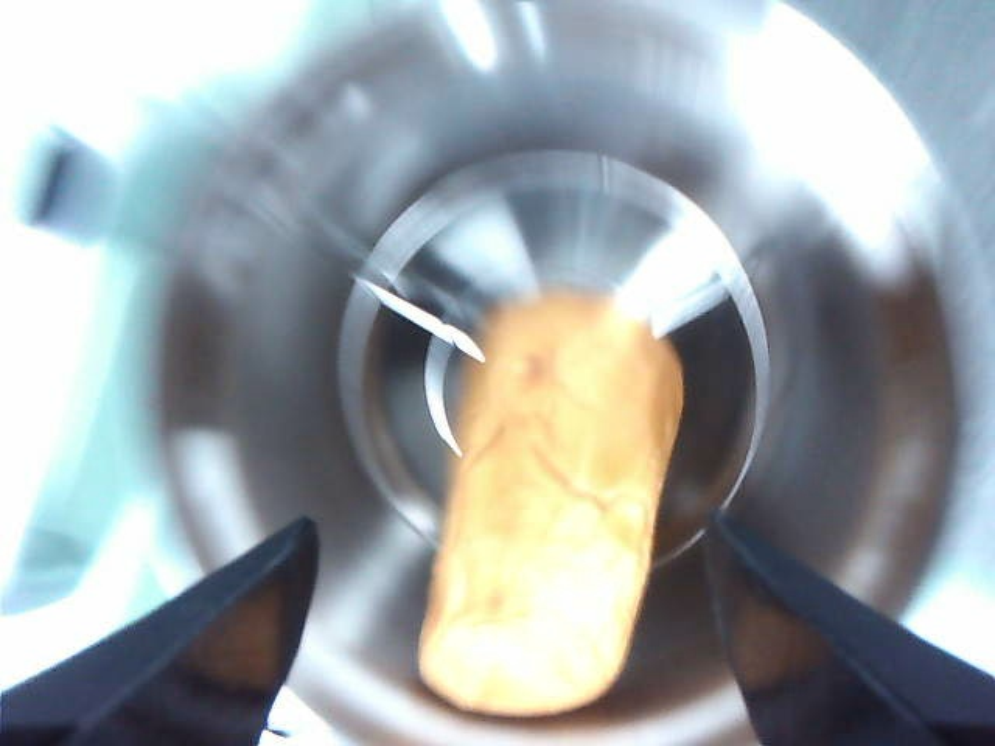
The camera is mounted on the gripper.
What's the real length of the orange-brown potato, longest dimension (inches)? Roughly is fine. Number only. 4
How wide is the orange-brown potato, so I know how far to open the claw (inches)? Roughly is fine. Number only. 2
I'd like the distance from the camera to the orange-brown potato. Measure in inches. Roughly is fine. Number only. 6
